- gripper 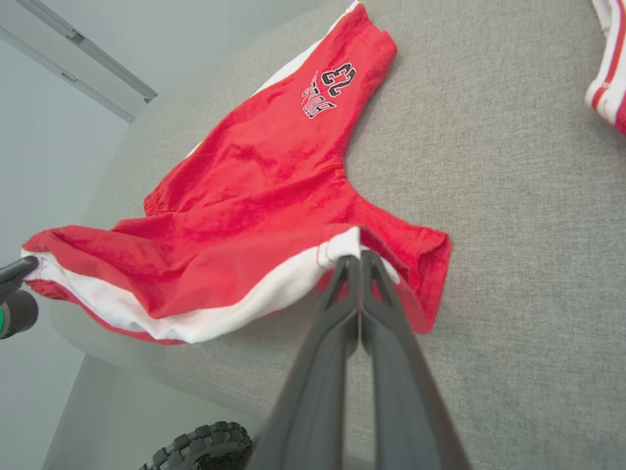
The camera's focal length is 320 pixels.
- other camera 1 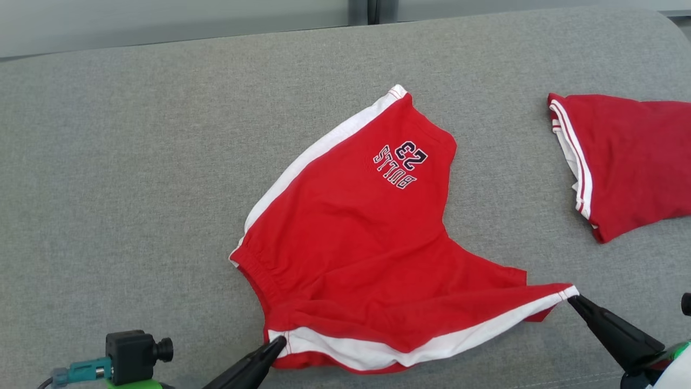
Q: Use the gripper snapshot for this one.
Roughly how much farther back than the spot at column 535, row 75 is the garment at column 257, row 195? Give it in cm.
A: 8.4 centimeters, approximately.
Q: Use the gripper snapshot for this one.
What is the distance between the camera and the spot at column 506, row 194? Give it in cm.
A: I'd say 17.0 centimeters.
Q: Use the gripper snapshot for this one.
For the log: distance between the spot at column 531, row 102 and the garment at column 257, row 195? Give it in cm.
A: They're about 20.0 centimeters apart.
